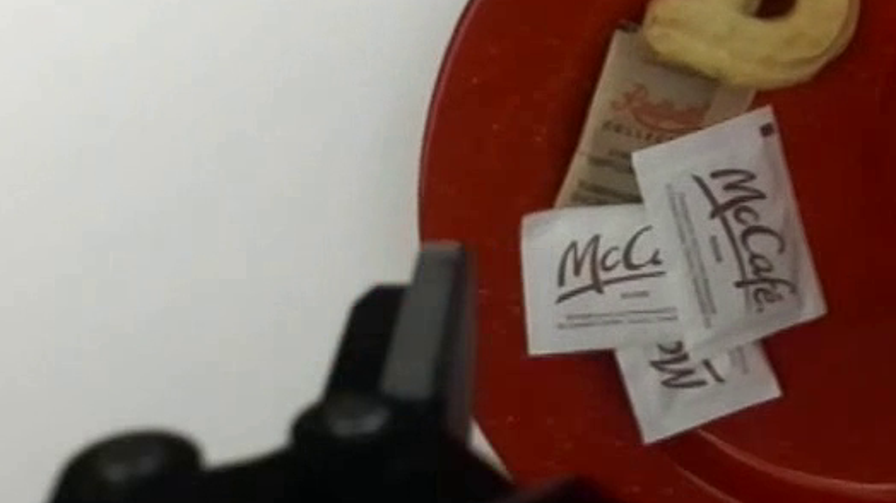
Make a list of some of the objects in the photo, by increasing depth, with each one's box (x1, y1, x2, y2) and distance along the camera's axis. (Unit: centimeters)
brown sugar packet: [554, 24, 754, 207], 34.1 cm
white sugar packet: [633, 108, 826, 356], 34.4 cm
white sugar packet: [522, 204, 679, 356], 34.7 cm
white sugar packet: [614, 342, 781, 443], 35.0 cm

